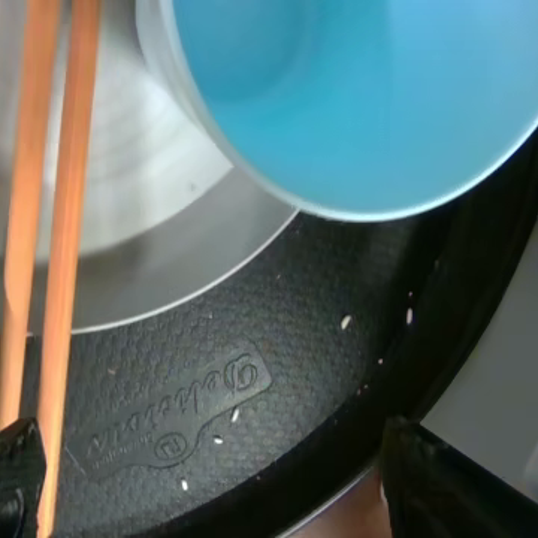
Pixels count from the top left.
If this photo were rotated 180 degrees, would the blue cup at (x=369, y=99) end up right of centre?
no
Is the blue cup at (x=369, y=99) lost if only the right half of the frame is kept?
no
